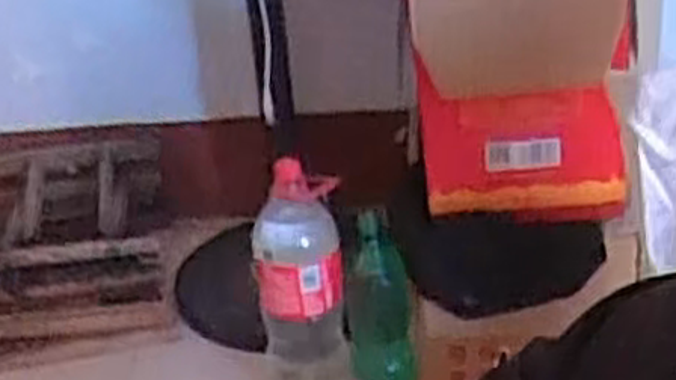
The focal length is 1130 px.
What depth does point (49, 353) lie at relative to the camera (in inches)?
62.32

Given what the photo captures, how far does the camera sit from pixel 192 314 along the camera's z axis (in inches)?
74.09

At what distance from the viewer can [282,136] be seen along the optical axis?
1.730 m

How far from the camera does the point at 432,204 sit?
1318 mm

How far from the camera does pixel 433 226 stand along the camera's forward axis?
133.9 centimetres

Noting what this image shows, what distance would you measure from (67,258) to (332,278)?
1.360ft

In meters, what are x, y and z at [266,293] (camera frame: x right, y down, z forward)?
(-0.090, 0.130, 1.406)

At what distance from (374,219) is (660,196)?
53.2 cm

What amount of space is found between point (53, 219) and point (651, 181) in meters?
1.227

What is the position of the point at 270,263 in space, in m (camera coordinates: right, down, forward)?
(-0.083, 0.090, 1.384)

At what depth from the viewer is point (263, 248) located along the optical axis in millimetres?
1380

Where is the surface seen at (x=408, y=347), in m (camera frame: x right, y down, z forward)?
(0.088, 0.198, 1.408)

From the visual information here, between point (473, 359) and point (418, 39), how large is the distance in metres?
0.418

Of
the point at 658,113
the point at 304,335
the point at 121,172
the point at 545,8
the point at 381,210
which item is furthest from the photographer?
the point at 121,172

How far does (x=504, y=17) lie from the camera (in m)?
1.194

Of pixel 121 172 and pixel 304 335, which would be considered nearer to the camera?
pixel 304 335

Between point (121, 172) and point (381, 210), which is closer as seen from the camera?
point (381, 210)

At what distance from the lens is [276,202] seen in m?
1.360

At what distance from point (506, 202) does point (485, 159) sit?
0.065 meters

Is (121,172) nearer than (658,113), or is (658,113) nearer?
(658,113)

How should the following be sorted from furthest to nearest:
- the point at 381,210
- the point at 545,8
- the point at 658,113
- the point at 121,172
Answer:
the point at 121,172
the point at 381,210
the point at 545,8
the point at 658,113

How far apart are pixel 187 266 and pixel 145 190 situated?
14.6 centimetres

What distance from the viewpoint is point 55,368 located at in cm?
158.7
